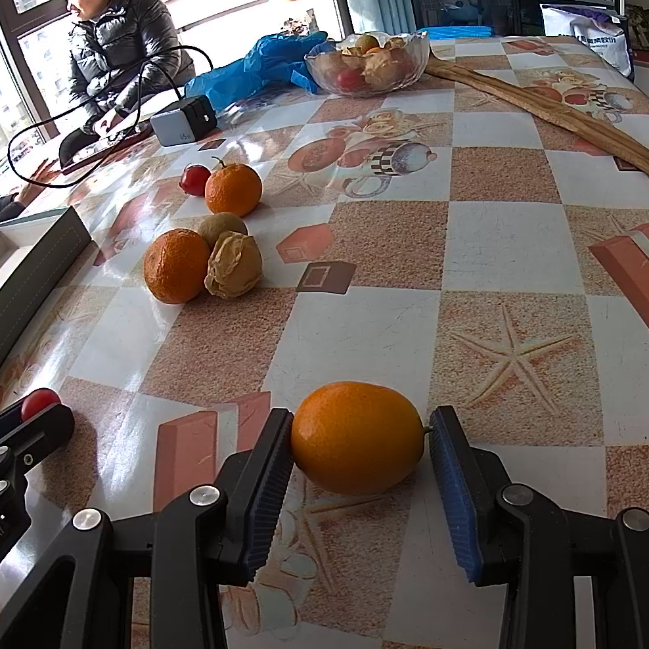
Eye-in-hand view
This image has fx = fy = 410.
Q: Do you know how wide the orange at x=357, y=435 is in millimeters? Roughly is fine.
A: 36 millimetres
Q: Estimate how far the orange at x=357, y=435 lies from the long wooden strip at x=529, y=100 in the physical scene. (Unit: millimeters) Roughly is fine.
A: 288 millimetres
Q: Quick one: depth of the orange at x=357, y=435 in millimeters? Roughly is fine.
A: 100 millimetres
